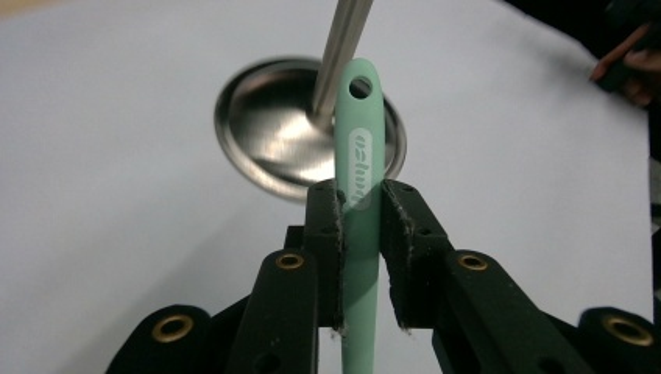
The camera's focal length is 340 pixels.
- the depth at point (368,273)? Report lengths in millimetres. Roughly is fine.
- 96mm
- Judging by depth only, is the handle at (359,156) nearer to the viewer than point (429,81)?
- yes
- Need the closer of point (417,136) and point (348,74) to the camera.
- point (348,74)
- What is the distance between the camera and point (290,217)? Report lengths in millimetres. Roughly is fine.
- 215mm
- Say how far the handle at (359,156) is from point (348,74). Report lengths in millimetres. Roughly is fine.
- 22mm
